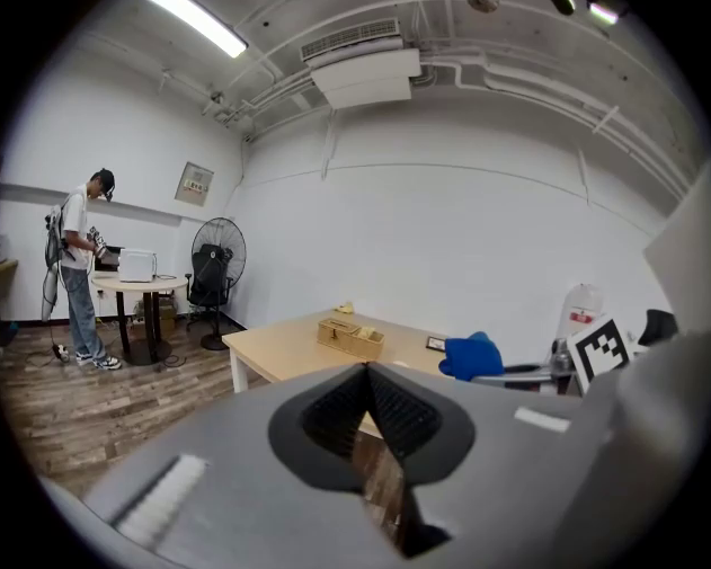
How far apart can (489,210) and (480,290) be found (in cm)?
62.3

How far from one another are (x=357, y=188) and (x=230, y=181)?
2.50m

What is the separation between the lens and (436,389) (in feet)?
0.21

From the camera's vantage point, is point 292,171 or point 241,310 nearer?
point 292,171

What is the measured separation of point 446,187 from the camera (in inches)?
45.59

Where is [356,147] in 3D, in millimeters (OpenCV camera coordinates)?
(4, -1457, 1507)

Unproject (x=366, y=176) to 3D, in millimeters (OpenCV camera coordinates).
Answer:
(103, -1032, 1453)

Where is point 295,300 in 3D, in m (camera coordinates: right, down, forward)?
(-0.643, 0.170, 1.772)

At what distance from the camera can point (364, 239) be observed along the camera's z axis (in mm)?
1455

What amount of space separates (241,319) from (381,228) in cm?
230.5

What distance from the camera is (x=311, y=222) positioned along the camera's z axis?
5.603ft

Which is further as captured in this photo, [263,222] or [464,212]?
[263,222]

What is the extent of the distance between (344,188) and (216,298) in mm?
2011

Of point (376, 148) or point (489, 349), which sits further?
point (376, 148)

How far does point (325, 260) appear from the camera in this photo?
162.2 centimetres

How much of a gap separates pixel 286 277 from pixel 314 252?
46.4cm

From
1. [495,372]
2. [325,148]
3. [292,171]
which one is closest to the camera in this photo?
[495,372]

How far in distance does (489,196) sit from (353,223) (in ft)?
3.84

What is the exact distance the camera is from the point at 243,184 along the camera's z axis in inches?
92.85

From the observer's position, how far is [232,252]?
1.82 m

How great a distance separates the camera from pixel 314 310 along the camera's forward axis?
5.462ft

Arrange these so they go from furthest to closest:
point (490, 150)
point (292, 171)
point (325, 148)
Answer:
point (292, 171) → point (325, 148) → point (490, 150)

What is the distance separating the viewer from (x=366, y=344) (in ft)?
2.26
